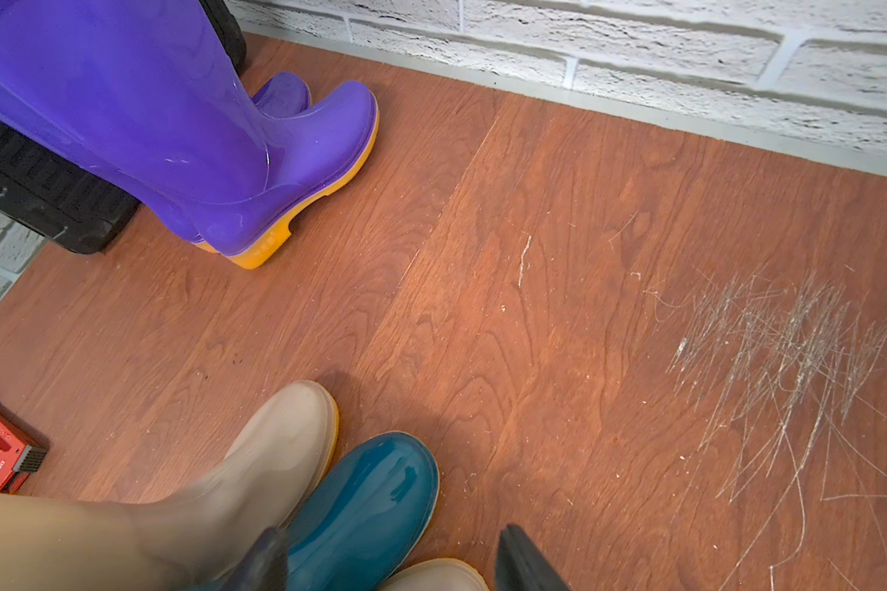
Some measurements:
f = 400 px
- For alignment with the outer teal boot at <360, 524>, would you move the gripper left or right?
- Left
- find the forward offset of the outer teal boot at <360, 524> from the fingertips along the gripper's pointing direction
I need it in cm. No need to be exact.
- 13 centimetres
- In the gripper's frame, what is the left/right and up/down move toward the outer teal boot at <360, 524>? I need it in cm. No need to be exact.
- Left: 2 centimetres, then down: 16 centimetres
